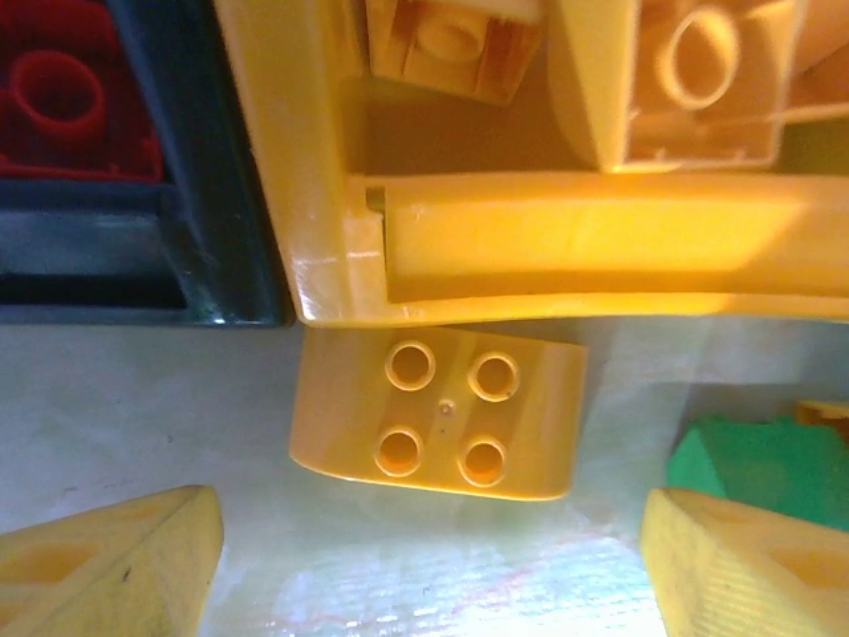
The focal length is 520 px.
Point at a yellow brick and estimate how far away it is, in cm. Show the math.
Pixel: (438, 425)
Endpoints: (298, 392), (578, 426)
Size in pixels = √((578 − 298)² + (426 − 392)²) = 282 px
Real size ≈ 5.9 cm
Depth = focal length × real size ÷ size in pixels = 520 × 5.9 ÷ 282 = 10.9 cm
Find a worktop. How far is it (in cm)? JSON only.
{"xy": [134, 400], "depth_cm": 11.7}
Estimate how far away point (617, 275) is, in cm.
8.6
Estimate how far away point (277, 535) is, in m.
0.118
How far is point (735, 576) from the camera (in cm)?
6.6
